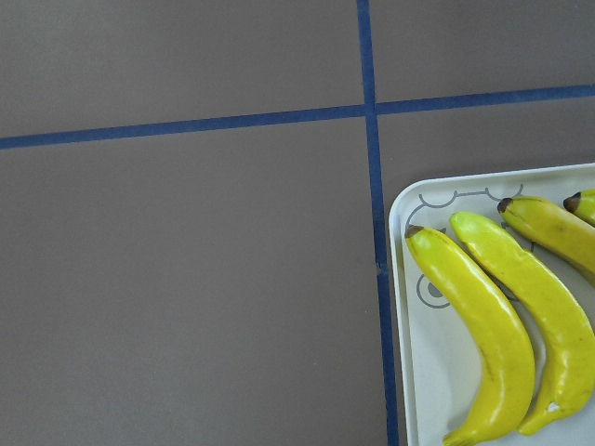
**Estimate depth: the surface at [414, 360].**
It's about 37.3 centimeters away.

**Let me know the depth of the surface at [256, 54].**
36.4 centimeters or so.

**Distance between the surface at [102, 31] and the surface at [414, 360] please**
Around 38.9 centimeters.

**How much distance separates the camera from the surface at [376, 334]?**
The surface at [376, 334] sits about 37.6 centimeters away.

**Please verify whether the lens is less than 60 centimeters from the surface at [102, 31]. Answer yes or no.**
Yes.

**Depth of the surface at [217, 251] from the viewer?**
Close to 37.8 centimeters.

